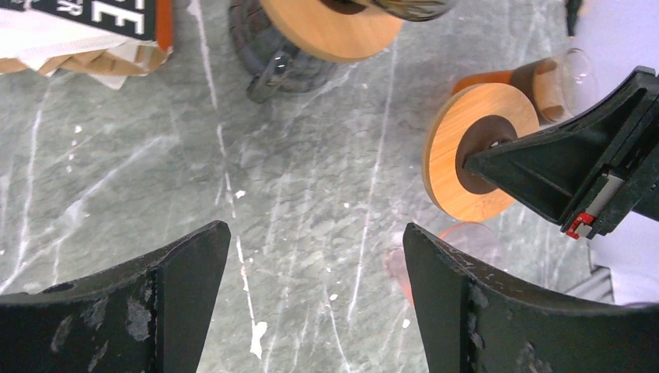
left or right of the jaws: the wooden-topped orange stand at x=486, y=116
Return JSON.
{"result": "right"}
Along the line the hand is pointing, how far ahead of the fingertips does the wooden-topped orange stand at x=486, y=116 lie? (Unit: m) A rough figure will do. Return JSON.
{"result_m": 0.14}
